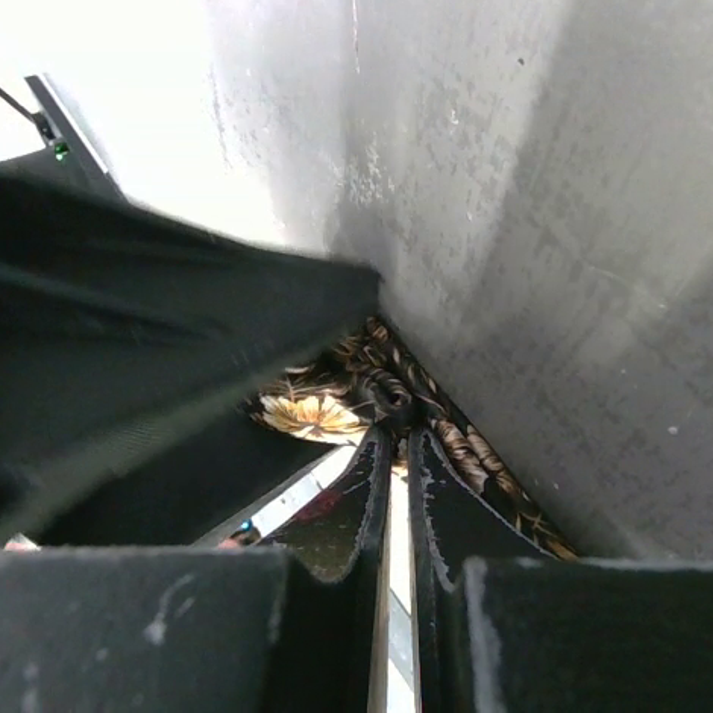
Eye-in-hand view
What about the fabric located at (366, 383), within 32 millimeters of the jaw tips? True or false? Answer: True.
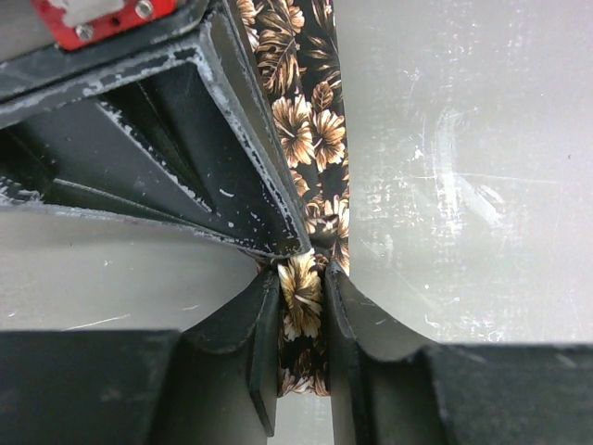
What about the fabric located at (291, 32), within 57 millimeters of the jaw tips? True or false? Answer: False.
